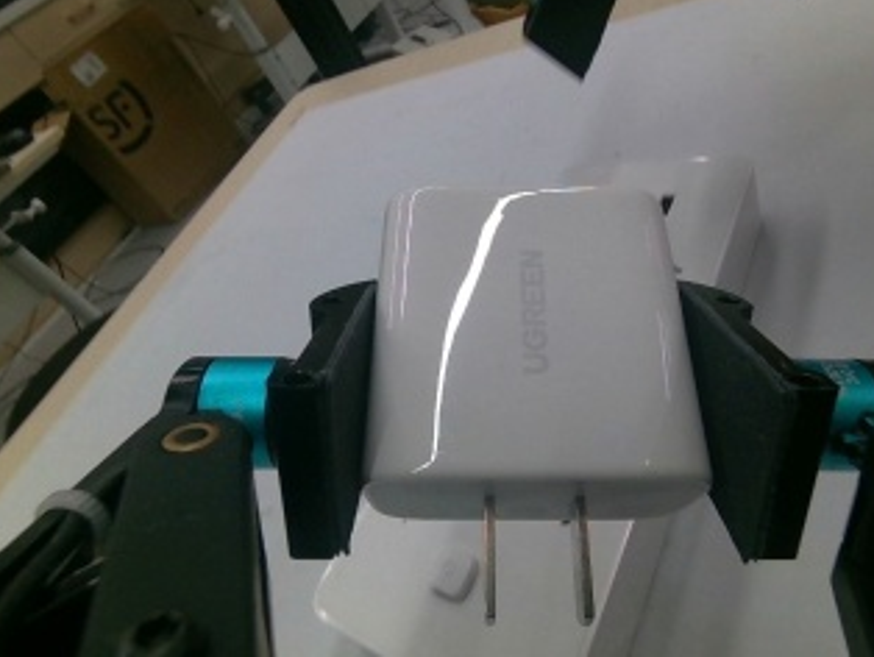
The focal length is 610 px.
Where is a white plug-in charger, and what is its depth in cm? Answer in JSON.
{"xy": [533, 413], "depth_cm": 7.5}
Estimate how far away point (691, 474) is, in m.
0.073
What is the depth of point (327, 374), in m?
0.066
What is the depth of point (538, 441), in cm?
7.3
